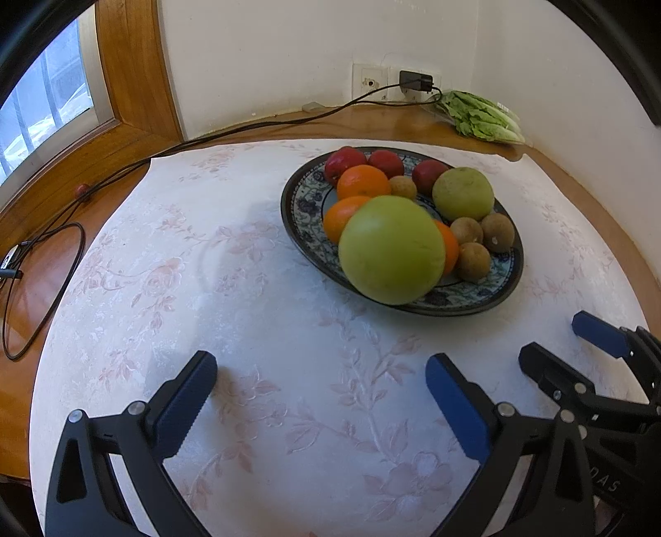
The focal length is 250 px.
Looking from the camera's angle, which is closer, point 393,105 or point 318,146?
point 318,146

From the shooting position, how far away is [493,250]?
5.70 inches

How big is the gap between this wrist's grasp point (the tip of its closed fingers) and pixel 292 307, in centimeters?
2.6

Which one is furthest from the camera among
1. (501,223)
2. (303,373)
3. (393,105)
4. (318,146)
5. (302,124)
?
(393,105)

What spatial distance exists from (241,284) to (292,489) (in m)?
0.111

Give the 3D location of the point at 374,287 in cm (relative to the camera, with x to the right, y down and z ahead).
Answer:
(2.1, 0.2, 9.5)

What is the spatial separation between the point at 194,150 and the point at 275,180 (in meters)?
0.167

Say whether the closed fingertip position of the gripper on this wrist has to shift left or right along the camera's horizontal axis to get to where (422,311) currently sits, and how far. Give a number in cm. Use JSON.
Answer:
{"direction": "right", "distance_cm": 4.8}

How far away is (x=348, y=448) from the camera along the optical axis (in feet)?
0.296

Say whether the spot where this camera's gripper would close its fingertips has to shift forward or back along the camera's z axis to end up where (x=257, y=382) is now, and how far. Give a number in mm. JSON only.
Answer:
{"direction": "back", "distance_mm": 22}

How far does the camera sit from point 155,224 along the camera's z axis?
0.595 feet

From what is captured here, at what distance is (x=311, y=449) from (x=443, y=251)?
98 millimetres

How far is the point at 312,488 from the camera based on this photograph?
0.260ft

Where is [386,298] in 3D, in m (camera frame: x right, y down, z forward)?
(0.026, 0.006, 0.098)

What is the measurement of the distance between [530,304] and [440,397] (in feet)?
0.366

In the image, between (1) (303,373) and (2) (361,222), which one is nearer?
(2) (361,222)

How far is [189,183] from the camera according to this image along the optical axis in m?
0.221

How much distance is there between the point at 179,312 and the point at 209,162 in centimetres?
20.5

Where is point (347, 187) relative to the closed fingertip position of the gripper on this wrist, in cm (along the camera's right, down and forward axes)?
(1.7, -9.4, 1.7)

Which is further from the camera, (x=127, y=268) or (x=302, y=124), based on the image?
(x=302, y=124)

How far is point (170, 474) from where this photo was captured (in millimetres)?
77

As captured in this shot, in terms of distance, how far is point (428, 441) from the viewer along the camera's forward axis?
0.089m

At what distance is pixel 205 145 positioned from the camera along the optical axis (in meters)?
0.312

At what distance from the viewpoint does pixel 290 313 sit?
0.131 m

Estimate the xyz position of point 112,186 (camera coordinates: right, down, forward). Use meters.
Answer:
(-0.308, -0.144, 0.262)

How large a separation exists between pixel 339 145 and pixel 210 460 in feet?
1.053

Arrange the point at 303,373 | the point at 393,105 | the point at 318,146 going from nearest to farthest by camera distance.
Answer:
1. the point at 303,373
2. the point at 318,146
3. the point at 393,105
